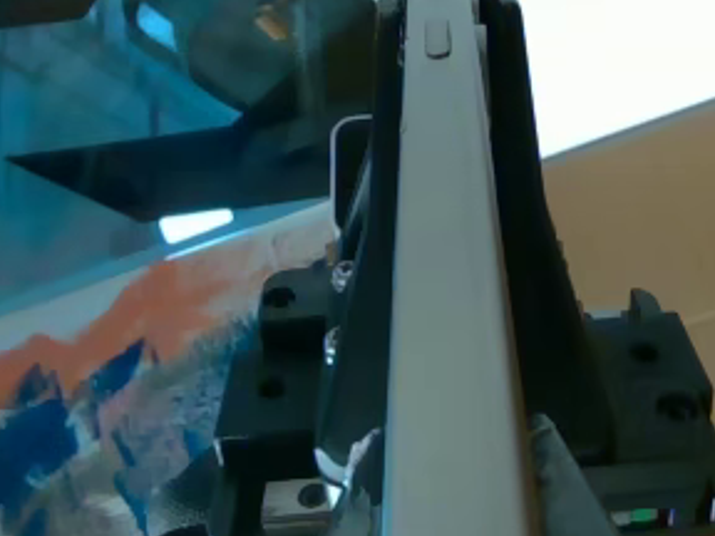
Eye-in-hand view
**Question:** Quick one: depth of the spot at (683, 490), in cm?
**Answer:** ~14.3 cm

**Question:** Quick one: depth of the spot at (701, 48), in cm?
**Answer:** ~72.0 cm

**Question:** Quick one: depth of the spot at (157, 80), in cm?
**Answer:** ~75.4 cm

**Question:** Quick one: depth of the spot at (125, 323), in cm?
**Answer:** ~106.4 cm

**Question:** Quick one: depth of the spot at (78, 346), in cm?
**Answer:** ~108.6 cm

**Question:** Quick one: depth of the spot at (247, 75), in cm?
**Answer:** ~75.6 cm

